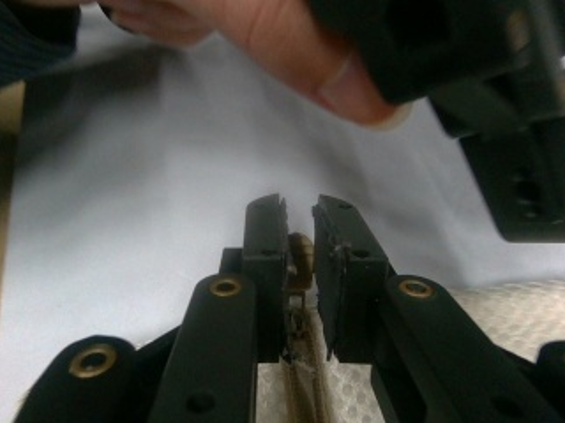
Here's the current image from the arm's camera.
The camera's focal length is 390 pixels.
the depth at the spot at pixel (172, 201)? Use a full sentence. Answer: Along the camera's viewing axis, the spot at pixel (172, 201) is 13.4 cm out.
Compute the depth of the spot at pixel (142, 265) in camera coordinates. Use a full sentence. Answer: The z-distance from the camera to the spot at pixel (142, 265) is 12.4 cm.
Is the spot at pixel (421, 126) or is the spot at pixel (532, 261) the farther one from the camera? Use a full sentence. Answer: Of the two, the spot at pixel (421, 126) and the spot at pixel (532, 261), the farther is the spot at pixel (421, 126).
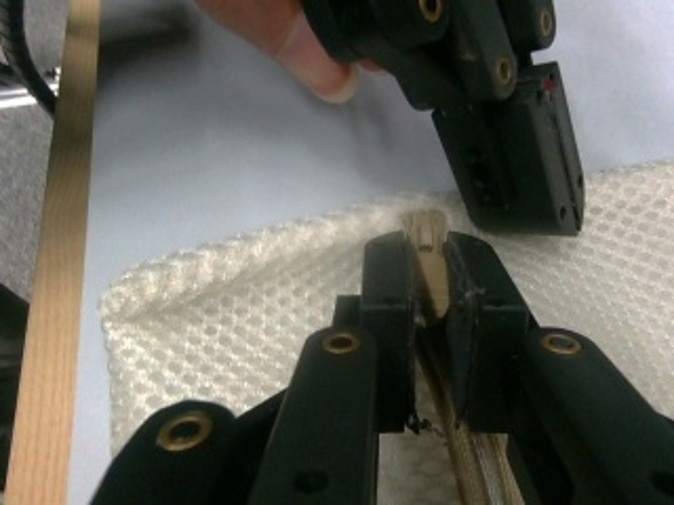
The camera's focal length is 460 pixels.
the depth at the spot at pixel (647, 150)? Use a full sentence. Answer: Along the camera's viewing axis, the spot at pixel (647, 150) is 13.0 cm out.
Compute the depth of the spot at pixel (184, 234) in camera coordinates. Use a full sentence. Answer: The z-distance from the camera to the spot at pixel (184, 234) is 13.4 cm.
